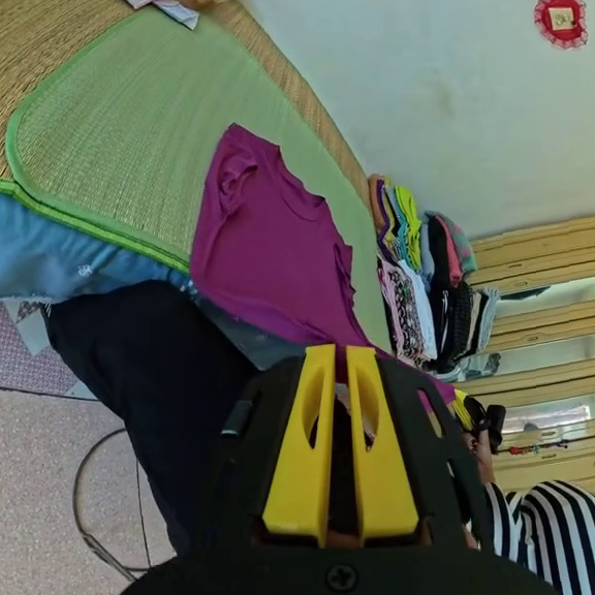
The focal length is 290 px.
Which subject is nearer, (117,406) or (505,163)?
(117,406)

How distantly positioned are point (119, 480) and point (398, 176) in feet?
6.974

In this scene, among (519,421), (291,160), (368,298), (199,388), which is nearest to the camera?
(199,388)

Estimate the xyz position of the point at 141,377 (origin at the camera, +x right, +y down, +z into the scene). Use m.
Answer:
(-0.195, 0.088, 0.322)

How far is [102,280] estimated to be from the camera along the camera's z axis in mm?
408

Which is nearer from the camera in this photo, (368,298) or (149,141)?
(149,141)

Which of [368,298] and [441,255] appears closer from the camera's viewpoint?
[368,298]

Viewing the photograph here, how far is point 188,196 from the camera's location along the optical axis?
1.642 feet

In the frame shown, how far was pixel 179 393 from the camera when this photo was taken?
32.5cm

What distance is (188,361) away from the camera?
13.94 inches

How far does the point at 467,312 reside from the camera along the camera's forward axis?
1678mm

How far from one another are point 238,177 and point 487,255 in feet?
7.519

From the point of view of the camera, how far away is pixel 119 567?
39.9 centimetres

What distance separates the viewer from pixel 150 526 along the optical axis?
728 millimetres

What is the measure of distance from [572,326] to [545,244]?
0.732 meters

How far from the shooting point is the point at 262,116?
82.4 centimetres

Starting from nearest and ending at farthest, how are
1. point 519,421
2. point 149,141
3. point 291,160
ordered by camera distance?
point 149,141
point 291,160
point 519,421

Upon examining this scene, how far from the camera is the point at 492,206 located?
6.232 ft

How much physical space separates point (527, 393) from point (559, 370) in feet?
1.018

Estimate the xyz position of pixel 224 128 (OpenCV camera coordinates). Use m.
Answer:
(-0.183, -0.410, 0.647)

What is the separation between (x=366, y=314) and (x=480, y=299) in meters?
1.107

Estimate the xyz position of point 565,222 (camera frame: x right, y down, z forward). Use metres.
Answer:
(2.226, -0.797, 1.788)

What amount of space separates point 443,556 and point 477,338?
1895mm
